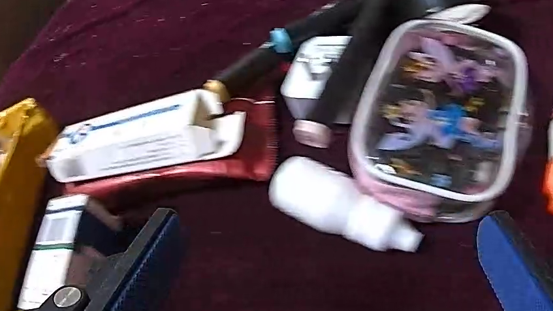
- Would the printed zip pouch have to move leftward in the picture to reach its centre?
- Yes.
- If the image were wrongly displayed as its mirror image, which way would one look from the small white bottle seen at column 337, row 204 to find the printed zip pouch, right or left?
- Left.
